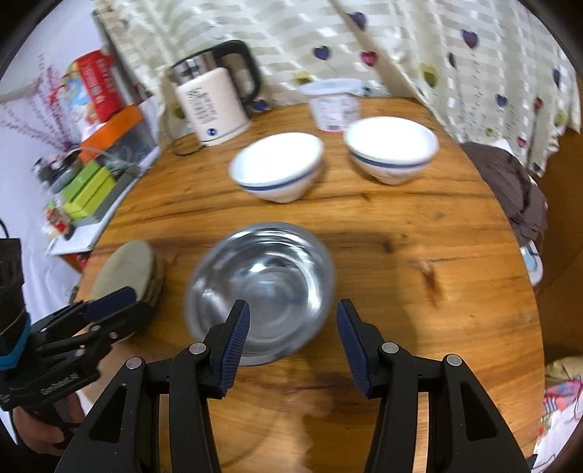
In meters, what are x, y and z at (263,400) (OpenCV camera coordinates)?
(-0.022, 0.124, 0.150)

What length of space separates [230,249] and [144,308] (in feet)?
0.327

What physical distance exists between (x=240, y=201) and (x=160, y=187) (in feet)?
0.860

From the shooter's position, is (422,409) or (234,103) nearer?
(422,409)

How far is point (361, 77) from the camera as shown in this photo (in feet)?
1.502

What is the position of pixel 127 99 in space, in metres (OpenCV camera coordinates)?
(-0.616, -0.557, 0.530)

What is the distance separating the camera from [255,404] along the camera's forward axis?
0.148 m

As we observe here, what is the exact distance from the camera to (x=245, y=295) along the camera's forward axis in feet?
0.682

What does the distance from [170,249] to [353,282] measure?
25.1 centimetres

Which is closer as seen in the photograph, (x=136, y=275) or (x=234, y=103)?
(x=136, y=275)

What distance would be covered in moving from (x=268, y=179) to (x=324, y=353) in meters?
0.171

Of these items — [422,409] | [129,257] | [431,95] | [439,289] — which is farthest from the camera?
[431,95]

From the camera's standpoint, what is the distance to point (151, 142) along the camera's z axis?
0.672m

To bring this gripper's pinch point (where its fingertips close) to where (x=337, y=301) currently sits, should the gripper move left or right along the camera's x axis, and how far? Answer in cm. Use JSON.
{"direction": "right", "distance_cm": 3.9}

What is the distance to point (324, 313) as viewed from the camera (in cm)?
14.5

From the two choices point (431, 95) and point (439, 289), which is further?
point (431, 95)

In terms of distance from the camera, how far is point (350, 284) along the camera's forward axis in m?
0.193

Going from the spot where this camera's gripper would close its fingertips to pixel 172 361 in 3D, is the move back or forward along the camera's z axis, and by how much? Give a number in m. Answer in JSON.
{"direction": "back", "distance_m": 0.062}

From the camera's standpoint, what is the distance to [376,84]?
46.2 cm

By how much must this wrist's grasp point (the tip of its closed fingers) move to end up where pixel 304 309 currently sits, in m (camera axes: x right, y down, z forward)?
(0.010, 0.014, 0.049)

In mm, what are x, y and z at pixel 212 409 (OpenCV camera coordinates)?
(-69, 144, 150)

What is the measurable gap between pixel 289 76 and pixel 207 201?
0.419 meters

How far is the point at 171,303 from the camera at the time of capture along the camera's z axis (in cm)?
23.2

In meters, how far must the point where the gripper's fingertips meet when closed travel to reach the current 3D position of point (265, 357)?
0.041

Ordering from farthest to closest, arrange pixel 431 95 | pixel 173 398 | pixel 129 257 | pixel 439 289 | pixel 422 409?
1. pixel 431 95
2. pixel 129 257
3. pixel 439 289
4. pixel 422 409
5. pixel 173 398

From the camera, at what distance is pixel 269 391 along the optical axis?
0.154 m

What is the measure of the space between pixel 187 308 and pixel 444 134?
473 mm
